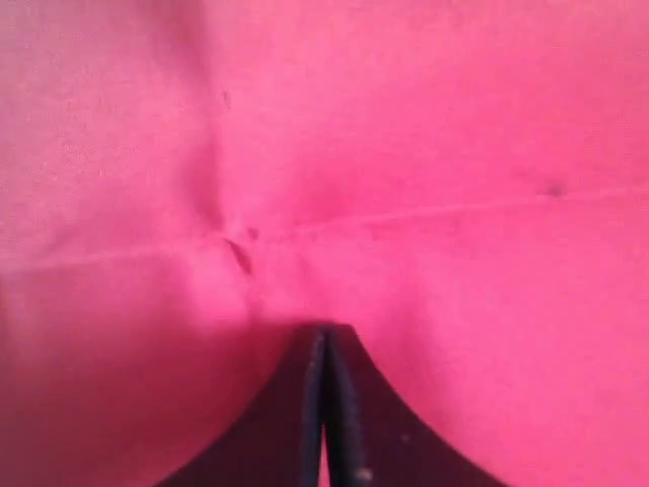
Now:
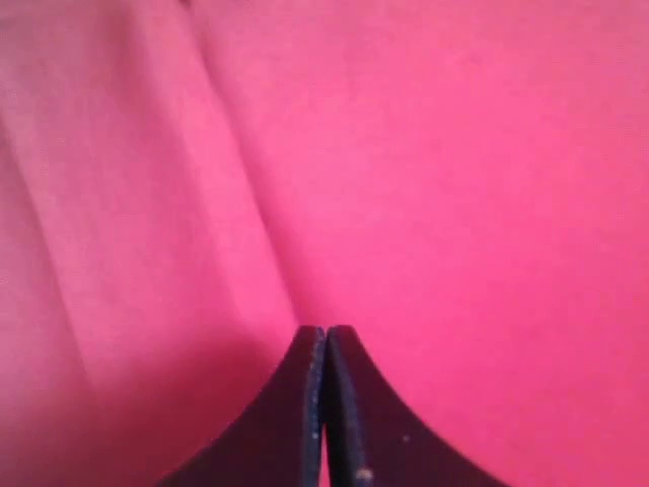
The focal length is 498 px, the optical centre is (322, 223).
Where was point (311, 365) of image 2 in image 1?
on the gripper
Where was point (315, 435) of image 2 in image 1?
on the gripper
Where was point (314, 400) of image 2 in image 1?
on the gripper
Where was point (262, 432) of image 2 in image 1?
on the gripper
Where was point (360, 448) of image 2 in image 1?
on the gripper
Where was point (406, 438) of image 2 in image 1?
on the gripper
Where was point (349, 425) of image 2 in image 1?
on the gripper
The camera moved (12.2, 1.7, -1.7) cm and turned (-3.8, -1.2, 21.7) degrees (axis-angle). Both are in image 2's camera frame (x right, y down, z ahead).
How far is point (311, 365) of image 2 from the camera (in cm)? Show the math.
Match in image 1: it moves with the camera, so can't triangulate
Depth by eye ~ 9.5 cm
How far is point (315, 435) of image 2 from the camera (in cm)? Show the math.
Match in image 1: it moves with the camera, so can't triangulate
Depth by eye ~ 7.6 cm
